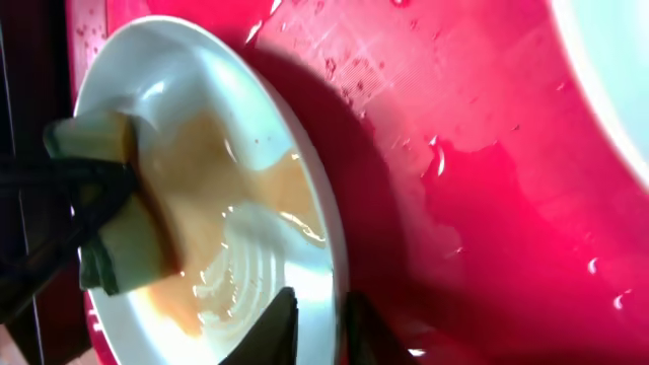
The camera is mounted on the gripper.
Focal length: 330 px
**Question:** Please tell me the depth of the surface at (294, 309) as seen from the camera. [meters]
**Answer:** about 0.084 m

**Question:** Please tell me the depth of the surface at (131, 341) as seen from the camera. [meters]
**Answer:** about 0.177 m

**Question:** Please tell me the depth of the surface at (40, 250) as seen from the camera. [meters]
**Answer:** about 0.125 m

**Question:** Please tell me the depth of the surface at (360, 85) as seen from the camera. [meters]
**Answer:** about 0.097 m

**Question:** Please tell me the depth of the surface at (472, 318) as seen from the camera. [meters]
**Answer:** about 0.086 m

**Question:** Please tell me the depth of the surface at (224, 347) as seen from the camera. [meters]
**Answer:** about 0.143 m

